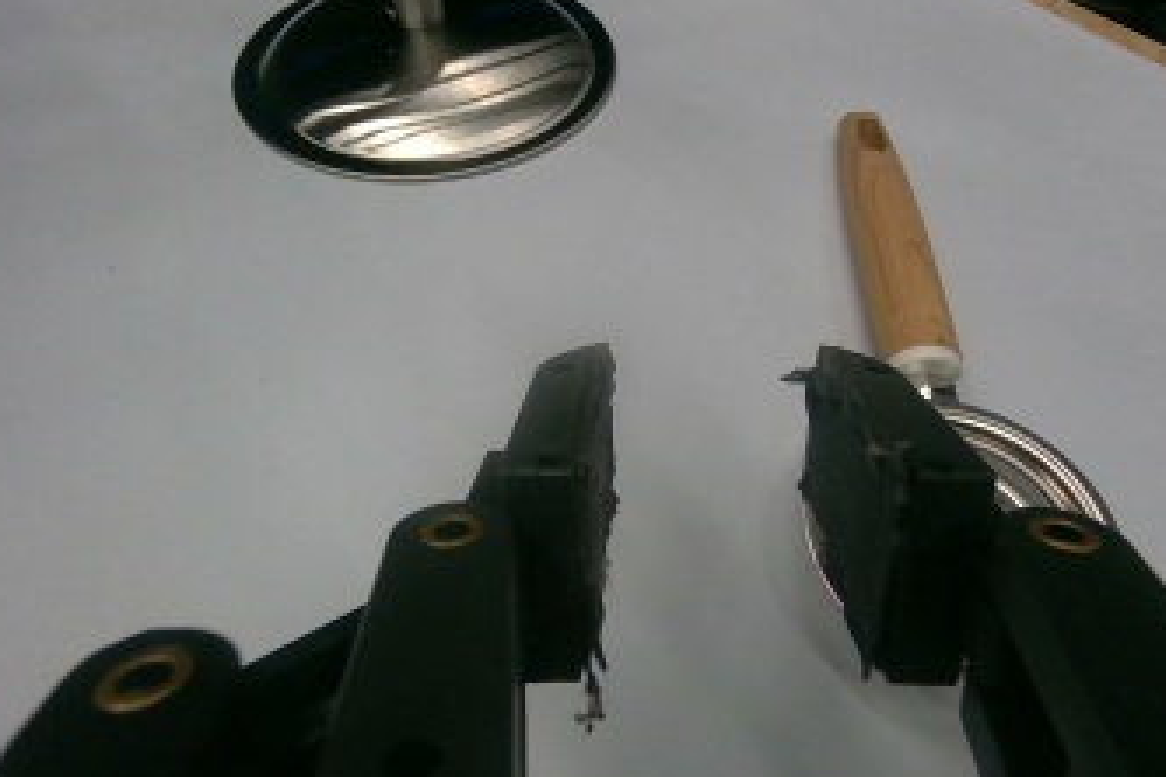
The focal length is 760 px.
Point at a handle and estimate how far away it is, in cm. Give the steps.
Position in the image: (891, 257)
Opposite edges: (856, 261), (930, 242)
Apparent size = √((930 − 856)² + (261 − 242)²) = 76 px
Physical size ≈ 2.2 cm
Distance = focal length × physical size ÷ apparent size = 760 × 2.2 ÷ 76 = 22.0 cm
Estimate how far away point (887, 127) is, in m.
0.290
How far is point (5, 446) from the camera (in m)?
0.195
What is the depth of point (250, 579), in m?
0.177
